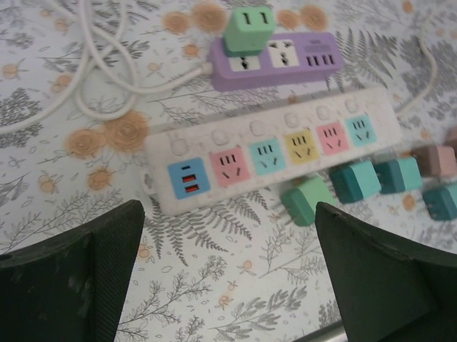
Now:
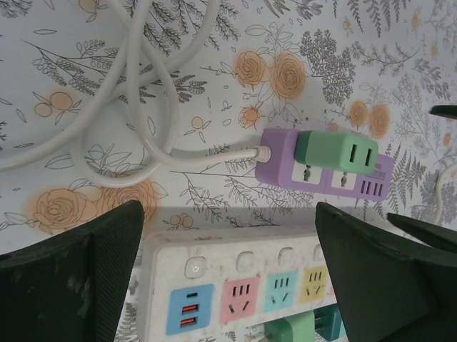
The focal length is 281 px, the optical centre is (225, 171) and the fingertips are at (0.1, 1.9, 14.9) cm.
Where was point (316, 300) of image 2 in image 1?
[312, 161]
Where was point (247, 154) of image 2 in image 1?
[196, 72]
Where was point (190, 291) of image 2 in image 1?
[182, 164]
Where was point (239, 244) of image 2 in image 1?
[209, 125]
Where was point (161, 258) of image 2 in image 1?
[149, 143]
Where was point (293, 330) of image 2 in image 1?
[302, 192]
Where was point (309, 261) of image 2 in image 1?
[285, 129]
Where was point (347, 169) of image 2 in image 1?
[247, 30]
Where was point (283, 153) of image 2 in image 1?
[215, 56]
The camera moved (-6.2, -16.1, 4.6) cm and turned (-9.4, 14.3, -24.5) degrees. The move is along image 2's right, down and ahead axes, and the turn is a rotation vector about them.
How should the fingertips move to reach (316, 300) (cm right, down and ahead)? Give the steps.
Match in image 1: (312, 161)
Lens distortion: small
Corrected for the turn = (312, 161) rotated by (9.4, -14.3, 24.5) degrees = (248, 138)
Disparity in y = 138 - 300 = -162 px
Pixels from centre = 138 - 171 = -33 px
Depth = (focal length * move down - pixels from centre * move ahead) / disparity = (281 * (-16.1) - (-33) * 4.6) / (-162) = (-4524.1 - (-151.8)) / (-162) = -4372.3 / (-162) = 27.0 cm
Right of the camera = (x - centre x) * depth / focal length = (316 - 225) * 27.0 / 281 = 8.7 cm
Down from the camera = (y - centre y) * depth / focal length = (300 - 171) * 27.0 / 281 = 12.4 cm
From the fingertips = (right, down, depth) - fingertips = (8.7, 12.4, 27.0) - (0.1, 1.9, 14.9) = (8.6, 10.5, 12.1) cm
Would closing now pinch that exact spot? no
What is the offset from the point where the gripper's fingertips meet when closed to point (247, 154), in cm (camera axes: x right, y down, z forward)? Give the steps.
Match in image 1: (196, 72)
Lens distortion: small
Corrected for the turn = (196, 72) rotated by (9.4, -14.3, 24.5) degrees = (180, -7)
Disparity in y = -7 - 154 = -161 px
Pixels from centre = -7 - 171 = -178 px
Depth = (focal length * move down - pixels from centre * move ahead) / disparity = (281 * (-16.1) - (-178) * 4.6) / (-161) = (-4524.1 - (-818.8)) / (-161) = -3705.3 / (-161) = 23.0 cm
Right of the camera = (x - centre x) * depth / focal length = (247 - 225) * 23.0 / 281 = 1.8 cm
Down from the camera = (y - centre y) * depth / focal length = (154 - 171) * 23.0 / 281 = -1.4 cm
From the fingertips = (right, down, depth) - fingertips = (1.8, -1.4, 23.0) - (0.1, 1.9, 14.9) = (1.7, -3.3, 8.1) cm
Would closing now pinch that exact spot? no
